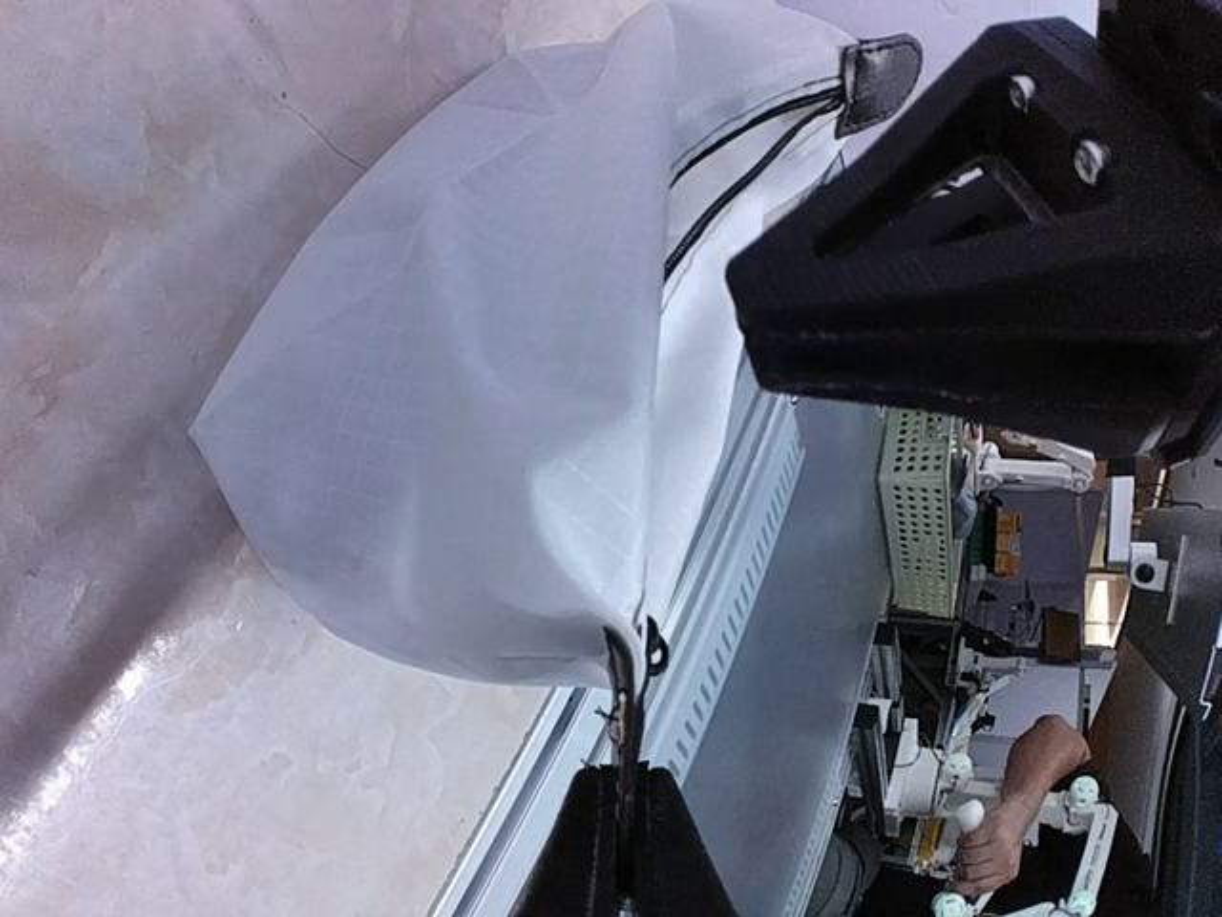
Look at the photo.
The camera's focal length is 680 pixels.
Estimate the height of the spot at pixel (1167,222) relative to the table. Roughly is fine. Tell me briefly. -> Its height is 17 cm.
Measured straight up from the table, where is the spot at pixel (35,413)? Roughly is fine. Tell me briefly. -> Its height is 0 cm.
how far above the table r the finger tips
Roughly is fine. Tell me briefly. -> The drop is 9 cm.
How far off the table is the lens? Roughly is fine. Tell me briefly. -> The camera is at 14 cm.
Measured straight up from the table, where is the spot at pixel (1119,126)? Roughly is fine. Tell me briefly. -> It's 16 cm up.
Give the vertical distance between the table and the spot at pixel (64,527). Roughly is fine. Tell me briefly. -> It's 0 cm up.
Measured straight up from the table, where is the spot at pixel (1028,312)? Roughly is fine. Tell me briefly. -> It's 14 cm up.
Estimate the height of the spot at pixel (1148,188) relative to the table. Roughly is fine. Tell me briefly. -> Its height is 17 cm.
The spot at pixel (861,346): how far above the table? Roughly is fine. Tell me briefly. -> Its height is 12 cm.
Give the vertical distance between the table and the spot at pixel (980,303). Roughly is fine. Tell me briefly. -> It's 14 cm up.
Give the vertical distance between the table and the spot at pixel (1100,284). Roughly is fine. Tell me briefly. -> Its height is 16 cm.
